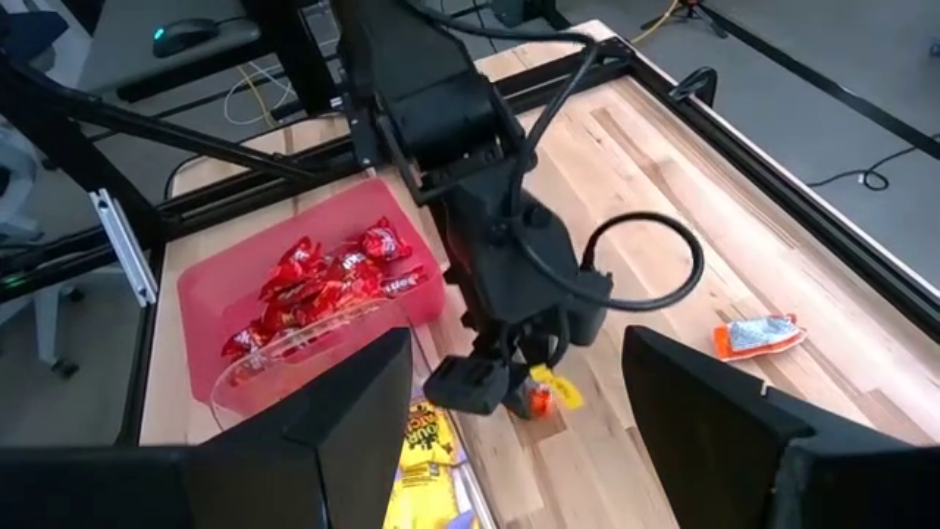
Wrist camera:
If the yellow candy packet at pixel (432, 447) started tipping sideways toward the orange candy packet at pixel (749, 338), which side of the yellow candy packet at pixel (432, 447), left or right as the camera sees it, would need a brace?

Right.

A horizontal scan of the image sees the yellow candy packet at pixel (432, 447) before the orange candy packet at pixel (749, 338). At which edge, right or left, does the scan finish?

Right.

